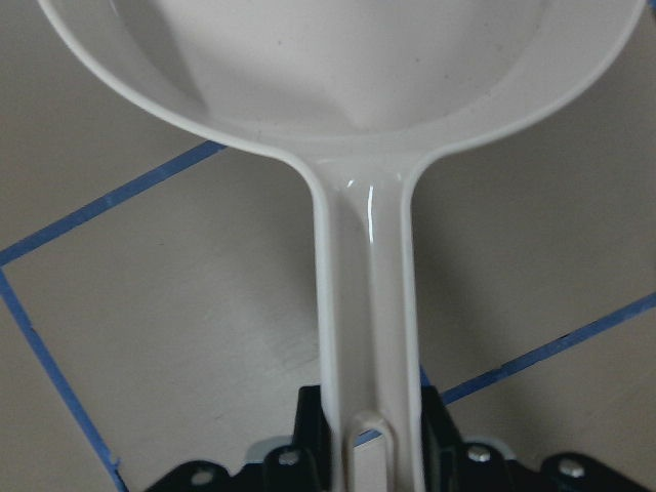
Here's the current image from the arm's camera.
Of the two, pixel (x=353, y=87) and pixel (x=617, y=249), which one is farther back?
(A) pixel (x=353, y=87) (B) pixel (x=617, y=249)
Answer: (B) pixel (x=617, y=249)
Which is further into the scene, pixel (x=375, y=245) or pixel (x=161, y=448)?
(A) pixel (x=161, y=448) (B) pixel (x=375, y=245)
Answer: (A) pixel (x=161, y=448)
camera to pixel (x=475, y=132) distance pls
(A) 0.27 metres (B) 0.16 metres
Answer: (B) 0.16 metres
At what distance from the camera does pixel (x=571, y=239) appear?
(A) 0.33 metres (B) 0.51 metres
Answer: (A) 0.33 metres
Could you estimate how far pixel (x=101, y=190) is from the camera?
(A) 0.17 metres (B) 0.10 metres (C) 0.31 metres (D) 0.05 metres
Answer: (C) 0.31 metres
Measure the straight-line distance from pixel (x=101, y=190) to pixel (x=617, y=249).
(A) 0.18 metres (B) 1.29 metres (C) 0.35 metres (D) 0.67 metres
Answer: (C) 0.35 metres
